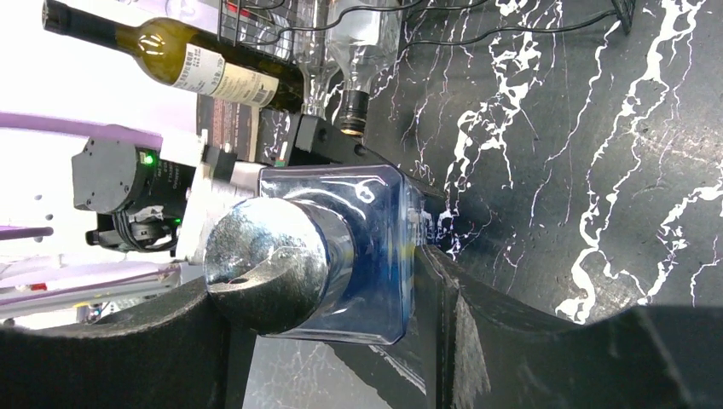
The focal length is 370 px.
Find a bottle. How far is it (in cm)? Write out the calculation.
Pixel: (192, 63)
Edges: (163, 82), (183, 23)
Size in pixels = √((183 − 163)² + (82 − 23)²) = 62 px
Real size ≈ 7.1 cm
Distance = focal length × real size / size in pixels = 370 × 7.1 / 62 = 42.4 cm
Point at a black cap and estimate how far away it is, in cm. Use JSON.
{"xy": [54, 27], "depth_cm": 34.8}
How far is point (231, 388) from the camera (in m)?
0.106
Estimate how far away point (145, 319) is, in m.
0.073
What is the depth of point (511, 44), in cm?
34.5
